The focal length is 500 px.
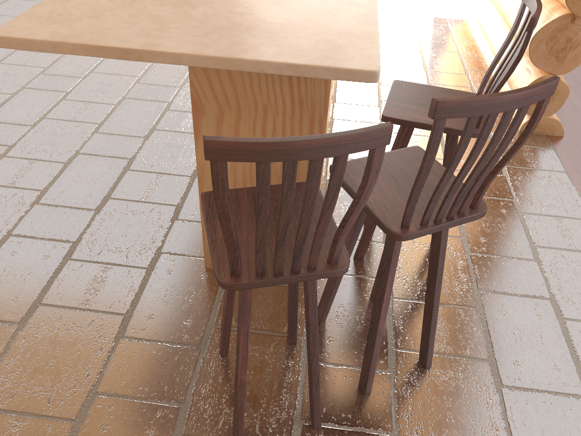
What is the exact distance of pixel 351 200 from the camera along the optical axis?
3.06m

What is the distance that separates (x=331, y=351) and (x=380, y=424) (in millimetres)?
376

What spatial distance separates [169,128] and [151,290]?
61.7 inches

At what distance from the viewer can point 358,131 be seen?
41.5 inches

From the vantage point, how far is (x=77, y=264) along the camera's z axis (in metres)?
2.53

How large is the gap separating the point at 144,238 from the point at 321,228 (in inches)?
66.4

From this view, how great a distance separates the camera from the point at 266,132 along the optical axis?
2022 millimetres

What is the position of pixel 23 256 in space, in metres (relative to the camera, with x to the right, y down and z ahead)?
(-1.36, 0.19, 2.56)

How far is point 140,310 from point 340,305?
37.0 inches

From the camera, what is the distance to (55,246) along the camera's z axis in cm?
263

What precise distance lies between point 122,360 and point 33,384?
1.13 feet

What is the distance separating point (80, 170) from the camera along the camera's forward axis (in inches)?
124

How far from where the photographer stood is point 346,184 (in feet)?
5.60

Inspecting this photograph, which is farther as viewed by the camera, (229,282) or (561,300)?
(561,300)

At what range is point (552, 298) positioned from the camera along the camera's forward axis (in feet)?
8.25

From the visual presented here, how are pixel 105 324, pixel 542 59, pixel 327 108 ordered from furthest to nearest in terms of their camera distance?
pixel 542 59 → pixel 105 324 → pixel 327 108

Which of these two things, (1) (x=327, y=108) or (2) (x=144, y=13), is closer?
(2) (x=144, y=13)

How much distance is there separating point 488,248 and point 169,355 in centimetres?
178

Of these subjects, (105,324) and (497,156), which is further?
(105,324)

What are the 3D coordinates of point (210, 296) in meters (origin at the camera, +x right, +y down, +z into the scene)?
(-0.39, 0.37, 2.42)

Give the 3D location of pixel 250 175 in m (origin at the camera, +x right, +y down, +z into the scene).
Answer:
(-0.17, -0.18, 2.16)

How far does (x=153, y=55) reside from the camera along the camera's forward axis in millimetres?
1501

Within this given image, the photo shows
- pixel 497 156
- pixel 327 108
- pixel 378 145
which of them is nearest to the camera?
pixel 378 145
